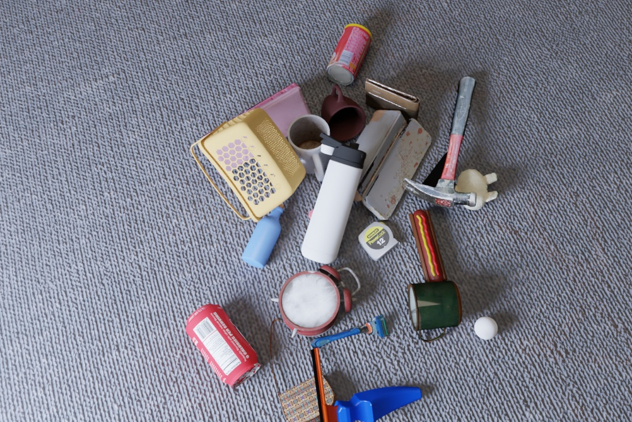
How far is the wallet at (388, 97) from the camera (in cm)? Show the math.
Edges: (365, 91), (418, 112)
True size ≈ 12.0 cm
Apparent size = √((418 − 365)² + (112 − 91)²) = 57 px
Focal length ≈ 580 px
Distance from the camera = focal length × true size ÷ apparent size = 580 × 12.0 ÷ 57 = 122.1 cm
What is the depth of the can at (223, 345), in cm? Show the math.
Edges: (195, 310), (247, 378)
True size ≈ 15.2 cm
Apparent size = √((247 − 195)² + (378 − 310)²) = 86 px
Distance from the camera = focal length × true size ÷ apparent size = 580 × 15.2 ÷ 86 = 102.5 cm
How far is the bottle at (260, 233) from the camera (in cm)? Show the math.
Edges: (278, 206), (251, 265)
True size ≈ 12.7 cm
Apparent size = √((278 − 251)² + (265 − 206)²) = 65 px
Distance from the camera = focal length × true size ÷ apparent size = 580 × 12.7 ÷ 65 = 113.3 cm
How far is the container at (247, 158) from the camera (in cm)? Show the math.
Edges: (223, 123), (281, 204)
True size ≈ 19.2 cm
Apparent size = √((281 − 223)² + (204 − 123)²) = 100 px
Distance from the camera = focal length × true size ÷ apparent size = 580 × 19.2 ÷ 100 = 111.4 cm
